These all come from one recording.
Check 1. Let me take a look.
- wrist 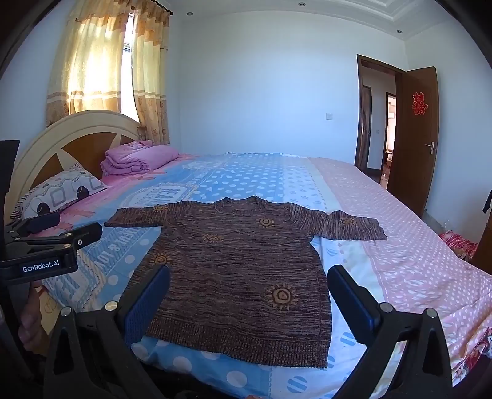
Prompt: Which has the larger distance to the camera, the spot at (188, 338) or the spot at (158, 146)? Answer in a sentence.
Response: The spot at (158, 146) is further.

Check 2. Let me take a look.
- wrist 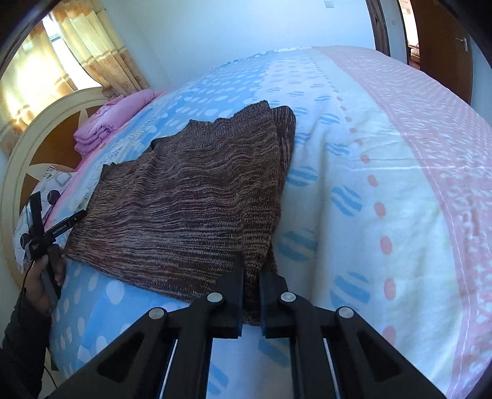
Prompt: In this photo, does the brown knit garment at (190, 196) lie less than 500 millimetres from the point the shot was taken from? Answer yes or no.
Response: Yes.

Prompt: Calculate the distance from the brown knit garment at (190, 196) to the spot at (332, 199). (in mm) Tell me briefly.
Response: 136 millimetres

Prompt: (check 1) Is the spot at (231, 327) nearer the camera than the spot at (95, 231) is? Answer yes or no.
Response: No.

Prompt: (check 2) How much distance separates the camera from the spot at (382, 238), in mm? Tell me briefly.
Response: 111 millimetres.

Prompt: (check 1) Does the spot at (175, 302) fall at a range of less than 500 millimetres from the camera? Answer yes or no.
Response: Yes.

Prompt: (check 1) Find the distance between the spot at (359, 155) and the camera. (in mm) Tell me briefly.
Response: Around 2256 millimetres.

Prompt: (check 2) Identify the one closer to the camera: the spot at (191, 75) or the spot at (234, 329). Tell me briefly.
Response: Should be the spot at (234, 329).

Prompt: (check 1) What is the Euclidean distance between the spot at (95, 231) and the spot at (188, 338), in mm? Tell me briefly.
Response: About 214 millimetres apart.

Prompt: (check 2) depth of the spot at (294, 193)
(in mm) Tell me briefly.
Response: Looks like 164 millimetres.

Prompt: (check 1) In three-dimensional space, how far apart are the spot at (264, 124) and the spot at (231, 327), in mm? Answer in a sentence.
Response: That's roughly 2473 millimetres.

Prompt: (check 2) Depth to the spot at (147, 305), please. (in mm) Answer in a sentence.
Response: The camera is 136 millimetres from the spot at (147, 305).

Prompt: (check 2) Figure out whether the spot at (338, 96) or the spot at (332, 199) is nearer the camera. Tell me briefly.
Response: Looks like the spot at (332, 199).

